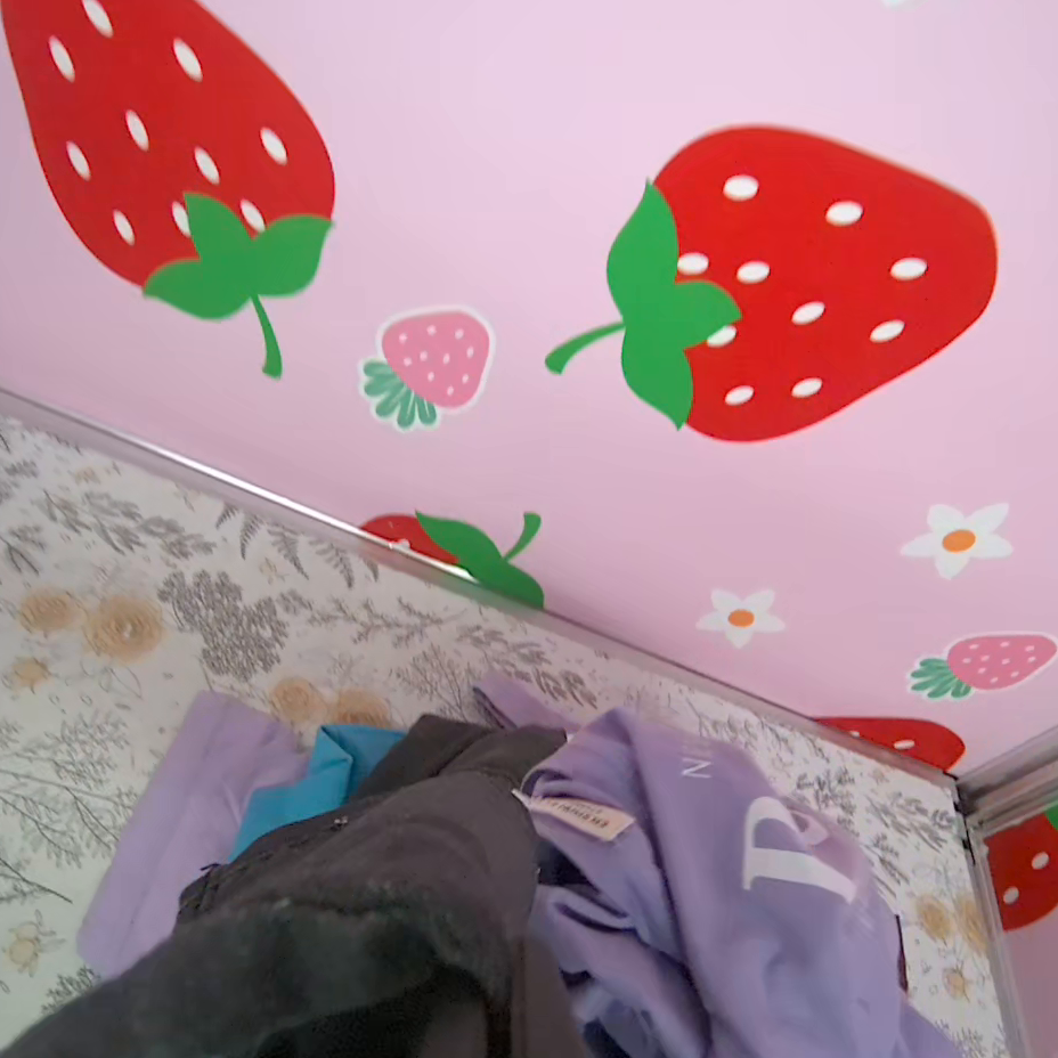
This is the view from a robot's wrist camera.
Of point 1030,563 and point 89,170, point 1030,563 is higher.
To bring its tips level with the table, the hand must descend 13 inches.
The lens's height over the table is 17 inches.
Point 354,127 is 10 inches above the table.
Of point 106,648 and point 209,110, point 209,110 is higher.
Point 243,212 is 7 inches above the table.
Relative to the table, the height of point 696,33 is 14 inches.
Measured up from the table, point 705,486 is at 6 inches.
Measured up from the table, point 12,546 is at 0 inches.
